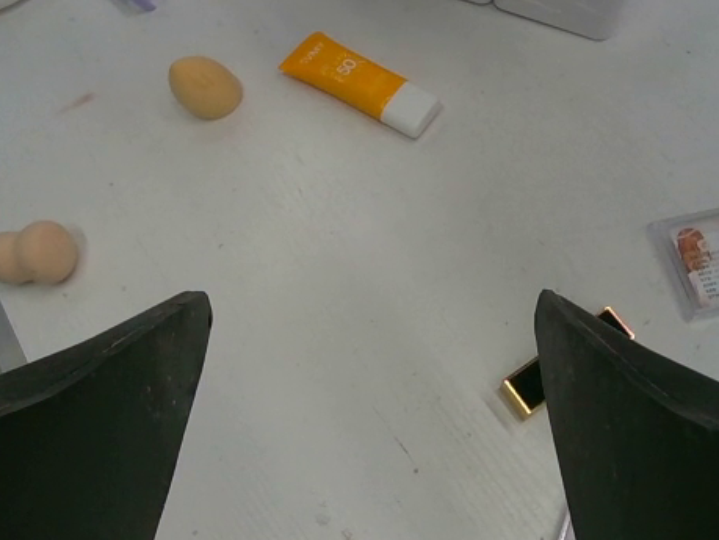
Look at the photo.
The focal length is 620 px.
the spot at pixel (36, 343) observed depth - 15.3 inches
the spot at pixel (130, 464) range from camera - 4.4 inches
the spot at pixel (320, 77) z-depth - 16.8 inches
